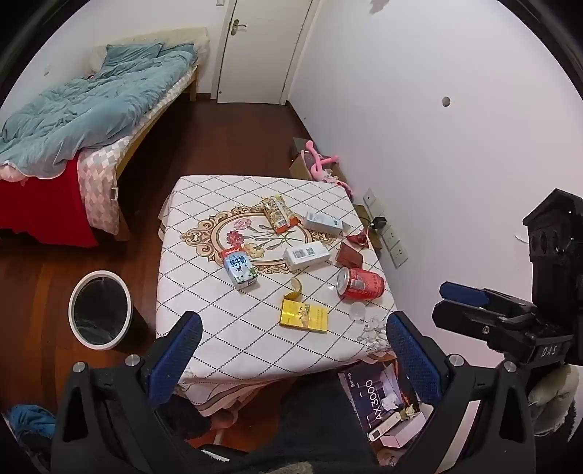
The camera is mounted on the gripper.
Find a can. Give the pixel, then the depth in centimetres. Write not visible for anything that's not in the picture. Answer: (x=361, y=283), 48.6 cm
